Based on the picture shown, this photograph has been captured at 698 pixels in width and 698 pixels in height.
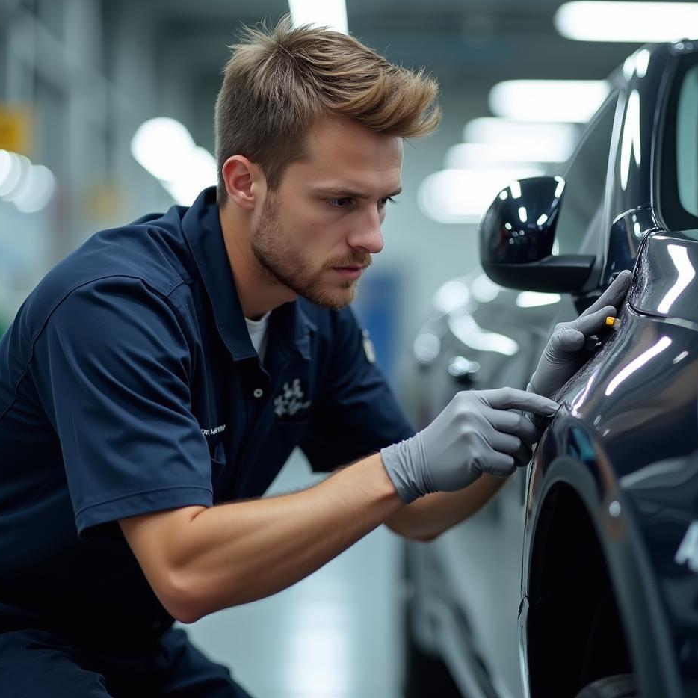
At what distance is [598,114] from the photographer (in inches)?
71.8

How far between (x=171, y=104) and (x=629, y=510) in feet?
40.9

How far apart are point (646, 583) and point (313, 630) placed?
2.79 m

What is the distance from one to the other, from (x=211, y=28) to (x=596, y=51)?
4.35m

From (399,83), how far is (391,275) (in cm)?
1329

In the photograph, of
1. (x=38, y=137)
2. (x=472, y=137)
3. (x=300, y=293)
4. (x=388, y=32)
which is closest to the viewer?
(x=300, y=293)

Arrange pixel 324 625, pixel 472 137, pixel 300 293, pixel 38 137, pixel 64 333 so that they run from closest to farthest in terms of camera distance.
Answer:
1. pixel 64 333
2. pixel 300 293
3. pixel 324 625
4. pixel 38 137
5. pixel 472 137

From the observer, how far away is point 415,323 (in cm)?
1470

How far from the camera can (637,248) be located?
4.18 feet

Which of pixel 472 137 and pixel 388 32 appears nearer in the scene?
pixel 388 32

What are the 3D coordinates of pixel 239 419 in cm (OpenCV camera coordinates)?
(-18, 11, 164)

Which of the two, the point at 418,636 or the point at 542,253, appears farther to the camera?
the point at 418,636

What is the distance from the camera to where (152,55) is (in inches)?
458

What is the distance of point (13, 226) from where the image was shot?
7071 mm

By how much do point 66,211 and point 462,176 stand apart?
23.1 feet

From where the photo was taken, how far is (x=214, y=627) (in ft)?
11.6

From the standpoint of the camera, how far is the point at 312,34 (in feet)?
5.40

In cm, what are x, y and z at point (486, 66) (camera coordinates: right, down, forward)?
(143, -292, 1064)

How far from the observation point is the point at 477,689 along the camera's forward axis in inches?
72.4

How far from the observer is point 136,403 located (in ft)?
4.30

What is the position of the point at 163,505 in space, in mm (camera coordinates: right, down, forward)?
(-229, 193, 1268)

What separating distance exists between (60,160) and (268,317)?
786 centimetres

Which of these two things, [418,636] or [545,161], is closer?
[418,636]
